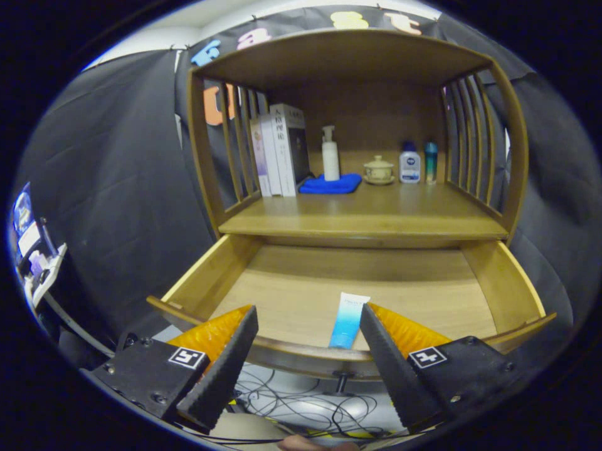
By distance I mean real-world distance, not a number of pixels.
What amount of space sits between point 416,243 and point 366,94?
0.486 meters

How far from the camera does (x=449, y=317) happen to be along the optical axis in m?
0.212

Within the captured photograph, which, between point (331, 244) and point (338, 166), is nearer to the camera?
point (331, 244)

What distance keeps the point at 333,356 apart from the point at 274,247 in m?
0.376

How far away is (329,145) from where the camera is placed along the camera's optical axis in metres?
0.515

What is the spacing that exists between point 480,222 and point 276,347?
0.365m

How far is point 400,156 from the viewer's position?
0.487 meters

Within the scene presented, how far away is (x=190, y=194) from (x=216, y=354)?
1.324 meters

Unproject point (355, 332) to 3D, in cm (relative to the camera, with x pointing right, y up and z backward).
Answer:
(7.5, -17.5, -24.0)

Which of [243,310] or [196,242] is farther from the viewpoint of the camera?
[196,242]

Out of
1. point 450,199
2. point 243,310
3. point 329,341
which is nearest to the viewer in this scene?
point 243,310

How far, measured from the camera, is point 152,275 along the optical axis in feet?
3.094

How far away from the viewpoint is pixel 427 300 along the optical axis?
262 millimetres

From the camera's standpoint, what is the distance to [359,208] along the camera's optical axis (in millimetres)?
365

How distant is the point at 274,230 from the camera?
328 millimetres

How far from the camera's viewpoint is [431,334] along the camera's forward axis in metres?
0.078

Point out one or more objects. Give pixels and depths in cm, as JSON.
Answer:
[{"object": "lidded ceramic cup", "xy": [379, 170], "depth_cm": 47.9}, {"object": "light blue tube", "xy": [348, 321], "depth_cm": 26.3}, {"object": "white pump bottle", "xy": [330, 153], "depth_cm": 52.6}, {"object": "wooden drawer", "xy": [294, 276], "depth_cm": 38.2}, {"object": "blue cloth", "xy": [337, 186], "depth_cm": 47.9}, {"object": "countertop stand books", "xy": [281, 150], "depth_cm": 44.8}]

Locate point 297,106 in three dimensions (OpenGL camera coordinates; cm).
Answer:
(-1.6, 41.6, -51.0)
